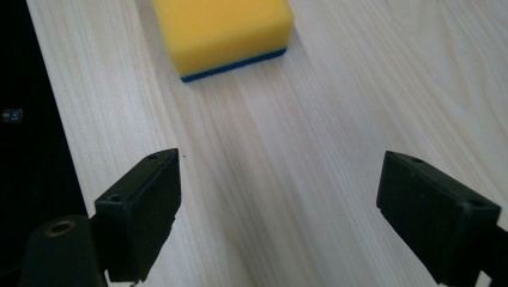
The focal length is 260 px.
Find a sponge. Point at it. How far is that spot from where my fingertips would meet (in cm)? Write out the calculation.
Where the fingertips would meet: at (274, 158), depth ≈ 11.2 cm
Sponge: at (224, 34), depth ≈ 13.2 cm
Forward = object depth - fingertip depth = 13.2 - 11.2 = 2.0 cm
Right of the fingertips ≈ -2.4 cm
Down from the fingertips ≈ -6.2 cm
Straight-line distance = √(forward² + right² + down²) = √(2.0² + (-2.4)² + (-6.2)²) = 6.9 cm
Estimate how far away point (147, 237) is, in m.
0.07
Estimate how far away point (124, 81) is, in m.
0.16
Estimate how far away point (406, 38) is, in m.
0.17
